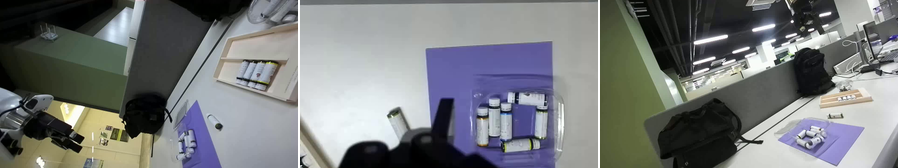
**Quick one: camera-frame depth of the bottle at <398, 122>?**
0.626 meters

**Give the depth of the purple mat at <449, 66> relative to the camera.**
0.621 meters

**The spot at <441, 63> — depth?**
0.620 meters

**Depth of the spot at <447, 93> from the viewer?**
0.629 meters

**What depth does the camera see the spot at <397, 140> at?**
0.639 meters

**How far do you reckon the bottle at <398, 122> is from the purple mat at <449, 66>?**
0.149 meters

